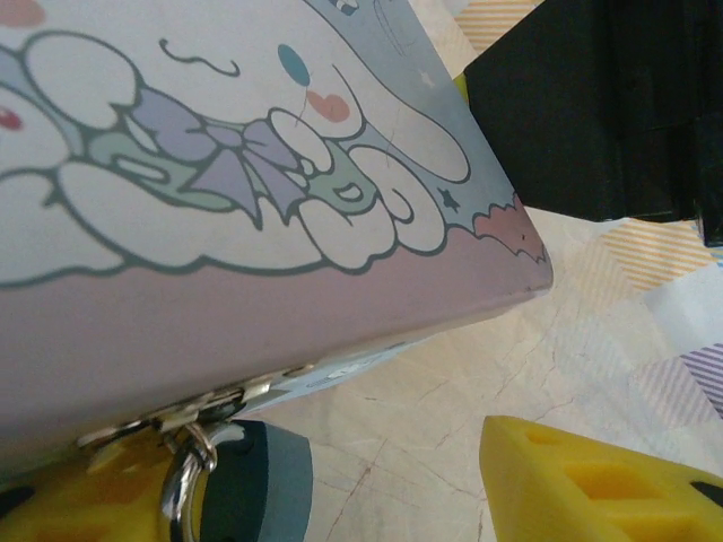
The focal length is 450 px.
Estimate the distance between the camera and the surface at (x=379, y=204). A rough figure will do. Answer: 3 inches
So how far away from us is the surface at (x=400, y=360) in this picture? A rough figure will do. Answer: 7 inches
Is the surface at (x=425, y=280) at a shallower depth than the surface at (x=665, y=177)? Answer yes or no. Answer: yes
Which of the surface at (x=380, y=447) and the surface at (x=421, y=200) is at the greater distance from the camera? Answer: the surface at (x=380, y=447)
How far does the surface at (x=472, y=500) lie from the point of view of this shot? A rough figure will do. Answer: 6 inches
